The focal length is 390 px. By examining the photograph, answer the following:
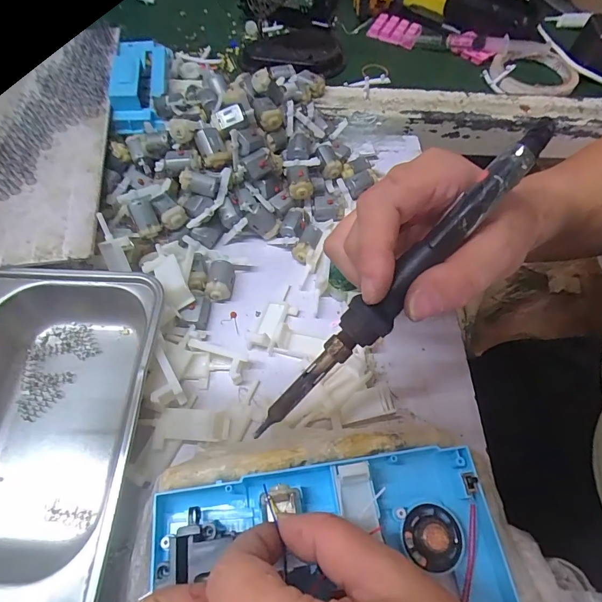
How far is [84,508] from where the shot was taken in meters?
0.219

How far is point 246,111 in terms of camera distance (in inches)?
12.17

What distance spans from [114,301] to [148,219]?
0.216ft

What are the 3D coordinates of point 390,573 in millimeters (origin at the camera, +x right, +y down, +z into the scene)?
(31, 93, 133)

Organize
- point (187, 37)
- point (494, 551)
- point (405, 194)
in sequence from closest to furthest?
point (405, 194) < point (494, 551) < point (187, 37)

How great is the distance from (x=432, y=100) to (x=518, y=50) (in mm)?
160

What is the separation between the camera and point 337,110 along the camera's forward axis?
38.8 centimetres

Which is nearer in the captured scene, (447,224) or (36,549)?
(447,224)

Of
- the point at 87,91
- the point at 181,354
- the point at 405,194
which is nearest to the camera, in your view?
the point at 405,194

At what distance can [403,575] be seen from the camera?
0.133 metres

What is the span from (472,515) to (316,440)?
0.086m

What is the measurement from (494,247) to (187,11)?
507 mm

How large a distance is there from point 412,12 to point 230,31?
0.775ft

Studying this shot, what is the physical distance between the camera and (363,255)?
16.8 cm

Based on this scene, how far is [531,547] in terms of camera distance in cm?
19.9

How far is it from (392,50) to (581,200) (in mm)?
337

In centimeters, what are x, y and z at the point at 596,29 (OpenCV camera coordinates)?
(33.5, -30.7, 44.0)

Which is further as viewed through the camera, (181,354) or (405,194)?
(181,354)

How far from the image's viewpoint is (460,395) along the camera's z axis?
0.869 feet

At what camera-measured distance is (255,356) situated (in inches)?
10.75

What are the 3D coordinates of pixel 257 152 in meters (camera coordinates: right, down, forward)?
(-0.034, -0.117, 0.307)

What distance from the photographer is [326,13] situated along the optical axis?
1.729ft
